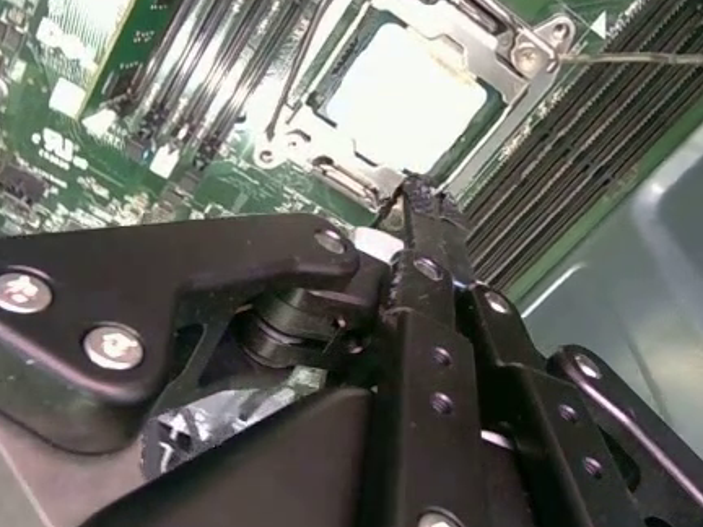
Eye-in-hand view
Work out how far pixel (262, 469) is from the camera's viewpoint. A rough figure will do.
7 cm
Work out how far pixel (628, 218) is from the camera's viewpoint. A rough figure will do.
24 cm
Work out how far pixel (635, 218) is from the camera's viewpoint. A rough figure will do.
23 cm
Work out how far pixel (503, 361) is from the camera's viewpoint. A rough figure will do.
11 cm
Work out how far pixel (106, 0) is from the camera's viewpoint. A rough figure will do.
21 cm
Work out how far pixel (570, 98) is from the camera's viewpoint. A rough figure will do.
22 cm
